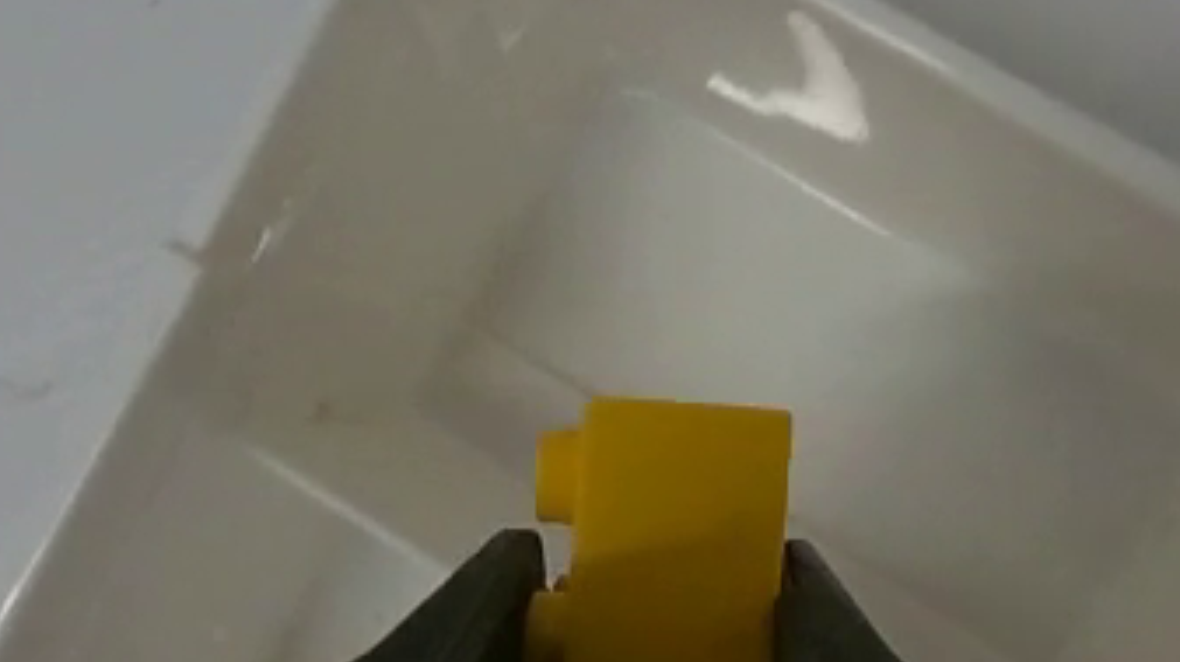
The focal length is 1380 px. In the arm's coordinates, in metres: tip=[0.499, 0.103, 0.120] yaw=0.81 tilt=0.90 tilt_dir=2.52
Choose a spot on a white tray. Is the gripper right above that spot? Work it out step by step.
White tray: pixel (1132, 453)
Going straight down, the gripper lands at: (652, 569)
Gap right in the image ≈ 0.061 m
Gap up in the image ≈ 0.010 m
Image right, in the arm's axes = (cos(yaw), sin(yaw)) = (cos(0.81), sin(0.81)) = (0.689, 0.724)
Image up, in the arm's axes = (-sin(yaw), cos(yaw)) = (-0.724, 0.689)
Move = gap right × image right + gap up × image up = 0.061 × (0.689, 0.724) + 0.010 × (-0.724, 0.689) = (0.035, 0.051) m
Goal = tip + move = (0.499, 0.103) + (0.035, 0.051) = (0.534, 0.154) m
Length of the move = √(0.035² + 0.051²) = 0.062 m
Lined up (within 0.02 m)? 0.062 ≥ 0.02, so no
